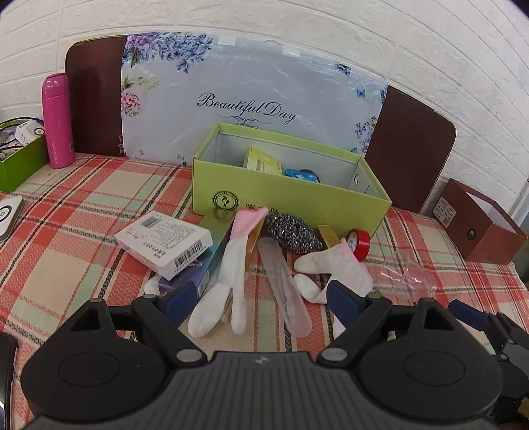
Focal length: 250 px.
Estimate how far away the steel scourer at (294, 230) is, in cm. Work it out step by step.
True span ≈ 4.4 cm
Opposite edges: (287, 250), (300, 218)
Apparent span = √((300 − 287)² + (250 − 218)²) = 35 px
Depth = focal length × true span ÷ apparent span = 250 × 4.4 ÷ 35 = 31.4 cm
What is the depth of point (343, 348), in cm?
6.3
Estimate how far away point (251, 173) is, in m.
0.300
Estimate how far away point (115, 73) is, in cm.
34.0
